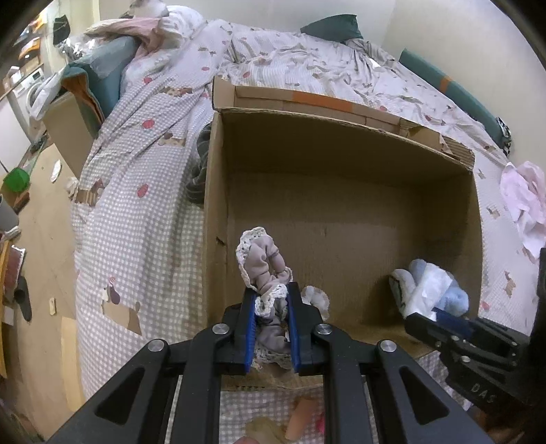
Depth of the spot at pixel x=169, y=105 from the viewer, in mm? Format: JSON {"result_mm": 346}
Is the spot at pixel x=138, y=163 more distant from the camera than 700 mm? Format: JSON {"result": false}
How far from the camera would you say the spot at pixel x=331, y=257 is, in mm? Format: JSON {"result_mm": 226}
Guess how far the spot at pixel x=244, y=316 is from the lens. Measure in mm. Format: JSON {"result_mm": 84}
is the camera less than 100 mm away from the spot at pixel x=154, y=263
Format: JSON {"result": false}
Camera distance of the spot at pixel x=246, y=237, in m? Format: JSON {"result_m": 0.107}
